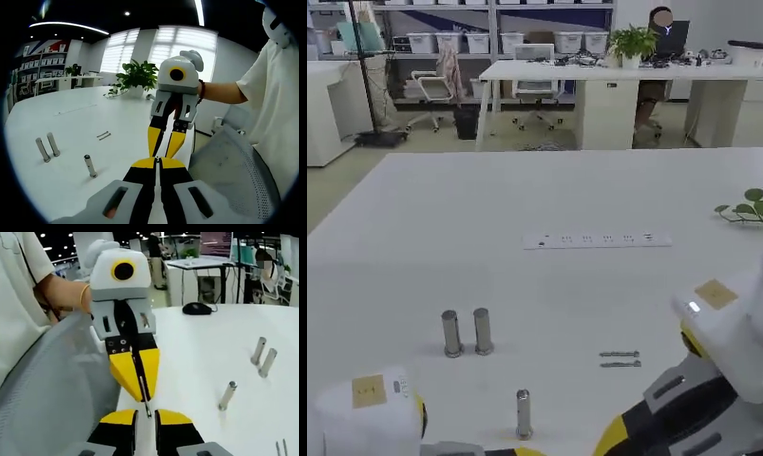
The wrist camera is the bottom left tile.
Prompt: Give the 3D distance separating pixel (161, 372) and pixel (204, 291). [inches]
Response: ~99.7in

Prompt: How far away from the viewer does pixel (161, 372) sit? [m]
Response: ~0.293m

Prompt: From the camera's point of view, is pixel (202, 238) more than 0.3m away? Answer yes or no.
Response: Yes

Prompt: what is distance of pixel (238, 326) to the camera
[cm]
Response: ~39.8cm

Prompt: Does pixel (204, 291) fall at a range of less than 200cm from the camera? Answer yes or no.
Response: No

